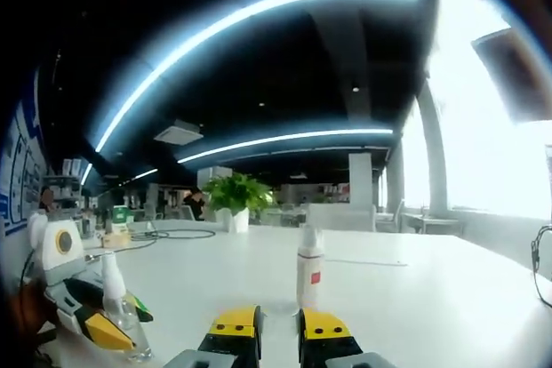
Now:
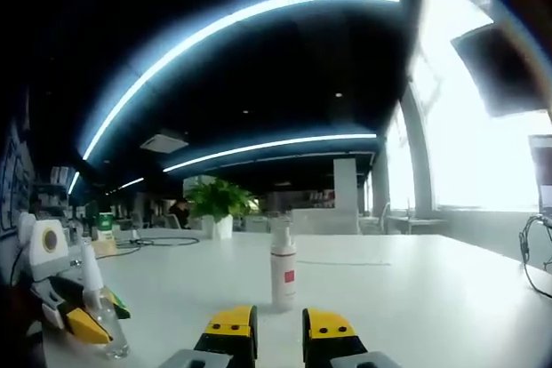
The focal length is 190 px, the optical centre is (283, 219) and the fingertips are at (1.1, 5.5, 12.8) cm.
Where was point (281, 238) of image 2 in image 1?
[309, 240]
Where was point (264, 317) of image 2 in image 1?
[285, 316]
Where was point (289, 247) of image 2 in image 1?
[317, 249]
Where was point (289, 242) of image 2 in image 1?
[317, 243]
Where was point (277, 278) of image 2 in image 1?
[303, 279]
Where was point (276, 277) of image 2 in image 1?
[303, 278]
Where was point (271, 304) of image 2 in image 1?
[295, 303]
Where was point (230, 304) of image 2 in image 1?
[246, 302]
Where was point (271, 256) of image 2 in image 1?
[298, 257]
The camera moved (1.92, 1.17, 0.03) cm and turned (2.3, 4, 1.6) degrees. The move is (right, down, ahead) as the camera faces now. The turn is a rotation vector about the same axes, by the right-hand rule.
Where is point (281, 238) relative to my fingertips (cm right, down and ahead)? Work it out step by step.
In image 1: (309, 240)
Lens distortion: small
Without the rotation = (309, 240) rotated by (-2.3, -4, -1.6) degrees = (296, 247)
Disparity in x = 296 - 281 = 15 px
Pixels from centre = 296 - 283 = 13 px
Depth = (focal length * move right - pixels from centre * move ahead) / disparity = (190 * 1.92 - 13 * 0.03) / 15 = (364.8 - 0.39) / 15 = 364.41 / 15 = 24.3 cm
Right of the camera = (x - centre x) * depth / focal length = (281 - 283) * 24.3 / 190 = -0.3 cm
Down from the camera = (y - centre y) * depth / focal length = (238 - 219) * 24.3 / 190 = 2.4 cm
From the fingertips = (right, down, depth) - fingertips = (-0.3, 2.4, 24.3) - (1.1, 5.5, 12.8) = (-1.4, -3.1, 11.5) cm
Between the fingers? no
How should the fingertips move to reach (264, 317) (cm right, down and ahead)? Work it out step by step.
In image 1: (285, 316)
Lens distortion: too large to triangulate
Depth by eye ~ 22.7 cm
Right of the camera ~ -2.6 cm
Down from the camera ~ 13.1 cm
From the fingertips = (right, down, depth) - fingertips = (-2.6, 13.1, 22.7) - (1.1, 5.5, 12.8) = (-3.7, 7.6, 9.9) cm
Between the fingers? no
